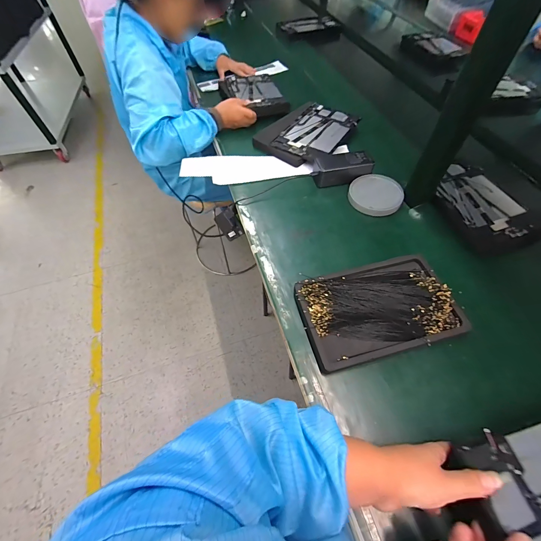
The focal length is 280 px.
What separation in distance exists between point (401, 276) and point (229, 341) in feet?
2.840

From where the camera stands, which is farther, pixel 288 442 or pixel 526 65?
pixel 526 65

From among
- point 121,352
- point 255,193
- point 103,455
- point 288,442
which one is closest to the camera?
point 288,442

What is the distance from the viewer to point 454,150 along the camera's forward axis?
1.613ft

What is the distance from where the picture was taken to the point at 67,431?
101.1 centimetres

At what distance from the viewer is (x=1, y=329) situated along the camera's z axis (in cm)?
118.7

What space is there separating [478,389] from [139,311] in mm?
1250

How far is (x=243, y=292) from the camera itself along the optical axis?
4.317 ft

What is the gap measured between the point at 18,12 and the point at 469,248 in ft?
7.515

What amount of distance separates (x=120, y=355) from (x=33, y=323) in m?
0.428

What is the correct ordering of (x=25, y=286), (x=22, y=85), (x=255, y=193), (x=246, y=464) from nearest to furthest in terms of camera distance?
(x=246, y=464)
(x=255, y=193)
(x=25, y=286)
(x=22, y=85)

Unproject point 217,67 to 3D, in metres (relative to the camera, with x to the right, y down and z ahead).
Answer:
(-0.176, -0.678, 0.934)

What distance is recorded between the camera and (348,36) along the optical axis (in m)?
1.186

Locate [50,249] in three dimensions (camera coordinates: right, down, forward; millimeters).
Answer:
(-1159, -110, 1472)

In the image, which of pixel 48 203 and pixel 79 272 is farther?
pixel 48 203

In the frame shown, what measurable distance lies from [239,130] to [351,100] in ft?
1.218

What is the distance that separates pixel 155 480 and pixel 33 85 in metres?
2.896

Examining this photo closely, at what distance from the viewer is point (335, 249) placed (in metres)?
0.543

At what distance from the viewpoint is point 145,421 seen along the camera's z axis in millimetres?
1026

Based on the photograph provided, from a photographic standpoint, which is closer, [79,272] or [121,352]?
[121,352]

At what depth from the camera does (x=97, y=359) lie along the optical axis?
114.7 centimetres

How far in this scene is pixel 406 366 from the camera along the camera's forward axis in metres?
0.423

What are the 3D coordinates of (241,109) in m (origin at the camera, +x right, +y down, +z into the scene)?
(-0.075, -0.412, 0.716)
